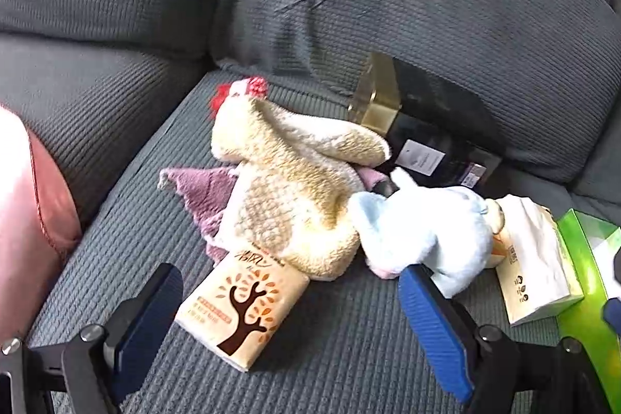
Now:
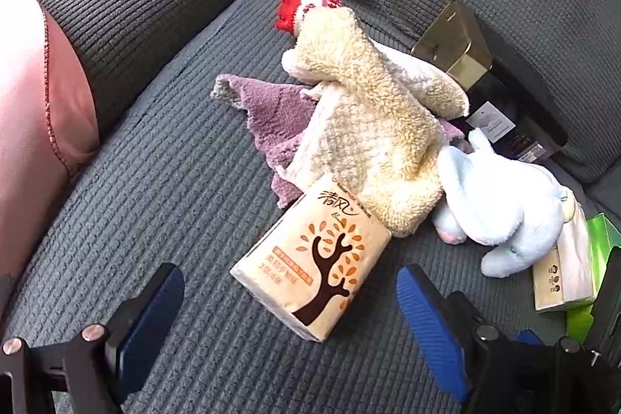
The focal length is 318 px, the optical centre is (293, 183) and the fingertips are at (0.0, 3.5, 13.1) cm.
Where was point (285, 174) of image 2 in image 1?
[213, 242]
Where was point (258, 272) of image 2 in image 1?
[187, 316]
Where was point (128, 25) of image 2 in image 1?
[94, 135]
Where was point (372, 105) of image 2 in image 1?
[278, 173]
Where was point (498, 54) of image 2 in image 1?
[412, 92]
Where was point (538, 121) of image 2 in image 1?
[475, 142]
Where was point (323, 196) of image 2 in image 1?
[239, 254]
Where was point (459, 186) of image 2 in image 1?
[370, 225]
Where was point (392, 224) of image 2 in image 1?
[314, 269]
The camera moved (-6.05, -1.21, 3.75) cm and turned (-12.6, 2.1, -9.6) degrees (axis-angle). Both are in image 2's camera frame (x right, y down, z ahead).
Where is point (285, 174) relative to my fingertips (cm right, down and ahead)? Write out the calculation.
In image 1: (213, 242)
Lens distortion: small
With the camera's turn undone = (213, 242) rotated by (12.6, -2.1, 9.6) degrees = (199, 157)
Disparity in x = 199 − 285 = -86 px
Pixels from centre = 199 − 293 = -94 px
Depth = (focal length × move right − pixels from centre × move ahead) / disparity = (318 × (-6.05) − (-94) × 3.75) / (-86) = (-1923.9 − (-352.5)) / (-86) = -1571.4 / (-86) = 18.3 cm
Right of the camera = (x − centre x) × depth / focal length = (285 − 293) × 18.3 / 318 = -0.5 cm
Down from the camera = (y − centre y) × depth / focal length = (174 − 183) × 18.3 / 318 = -0.5 cm
From the fingertips = (right, down, depth) − fingertips = (-0.5, -0.5, 18.3) − (0.0, 3.5, 13.1) = (-0.5, -4.0, 5.2) cm
Would closing now pinch that exact spot? no
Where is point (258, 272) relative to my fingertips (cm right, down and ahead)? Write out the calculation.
In image 1: (187, 316)
Lens distortion: too large to triangulate
Depth ≈ 13.7 cm
Right of the camera = (x − centre x) × depth / focal length = (258 − 293) × 13.7 / 318 = -1.5 cm
Down from the camera = (y − centre y) × depth / focal length = (272 − 183) × 13.7 / 318 = 3.8 cm
From the fingertips = (right, down, depth) − fingertips = (-1.5, 3.8, 13.7) − (0.0, 3.5, 13.1) = (-1.5, 0.3, 0.6) cm
Would closing now pinch that exact spot? maybe
